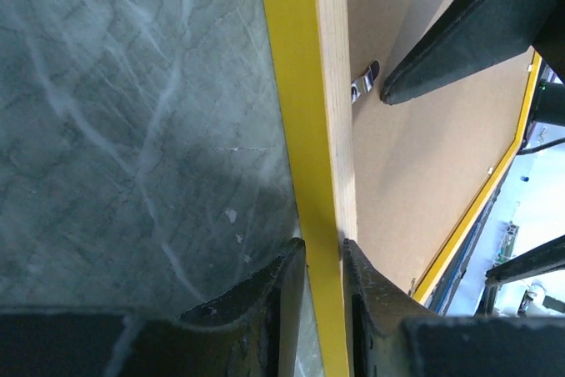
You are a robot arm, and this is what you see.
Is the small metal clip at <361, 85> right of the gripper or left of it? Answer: That's right.
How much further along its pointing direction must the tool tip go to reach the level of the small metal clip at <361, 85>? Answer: Around 4.7 cm to go.
